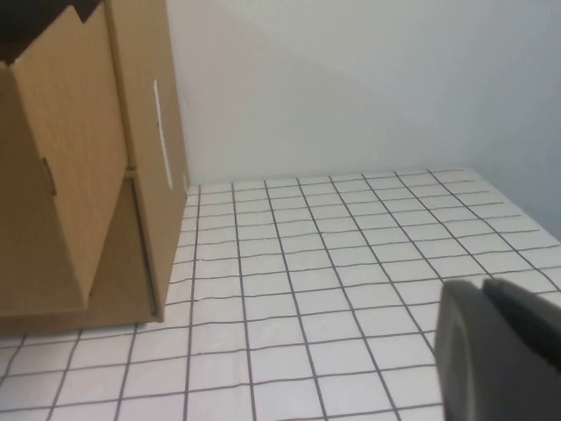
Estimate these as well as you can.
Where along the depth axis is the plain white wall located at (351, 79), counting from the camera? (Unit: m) 0.723
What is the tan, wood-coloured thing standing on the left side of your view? Cabinet-like furniture
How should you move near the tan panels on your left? Move slowly and keep clear of their edges so you don't bump or scratch them.
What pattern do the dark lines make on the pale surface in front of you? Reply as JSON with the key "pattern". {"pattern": "grid"}
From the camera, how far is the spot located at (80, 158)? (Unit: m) 0.282
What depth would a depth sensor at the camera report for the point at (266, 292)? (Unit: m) 0.503
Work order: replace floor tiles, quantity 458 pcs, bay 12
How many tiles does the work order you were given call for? 458 pcs
